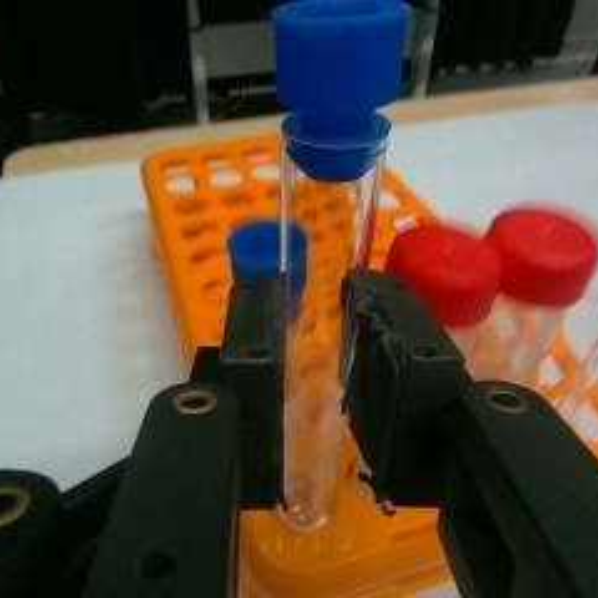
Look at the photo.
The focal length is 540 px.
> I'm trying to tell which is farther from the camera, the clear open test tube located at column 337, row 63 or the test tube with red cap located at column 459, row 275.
The test tube with red cap.
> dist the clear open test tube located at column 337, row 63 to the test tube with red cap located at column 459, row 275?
Approximately 1.9in.
